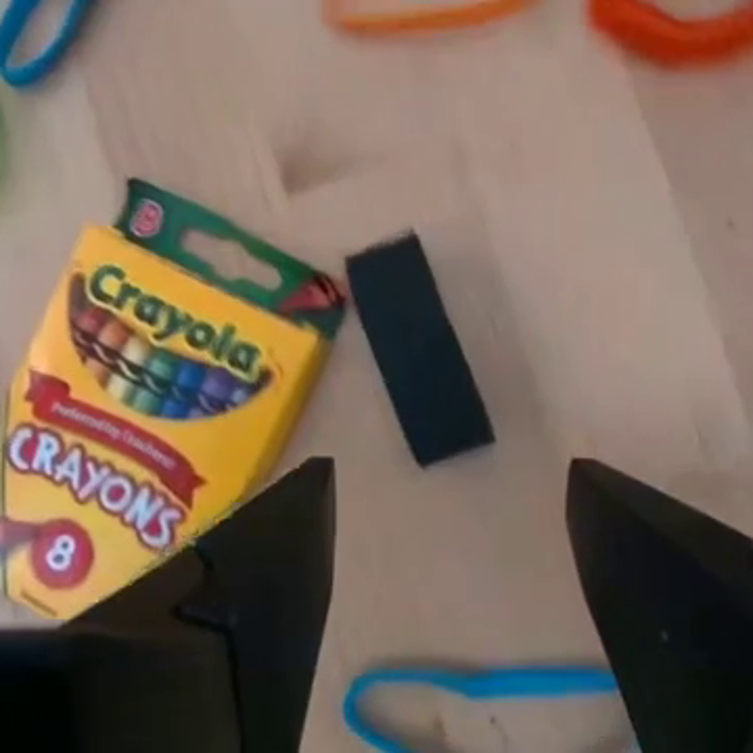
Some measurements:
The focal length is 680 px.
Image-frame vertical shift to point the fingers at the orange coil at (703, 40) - up
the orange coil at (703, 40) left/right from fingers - right 65 mm
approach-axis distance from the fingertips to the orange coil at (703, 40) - 89 mm
